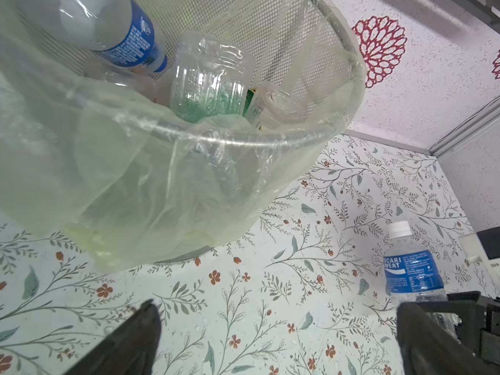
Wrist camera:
The gap from the gripper tips to the bin seen at (216, 142) is around 0.07 m.
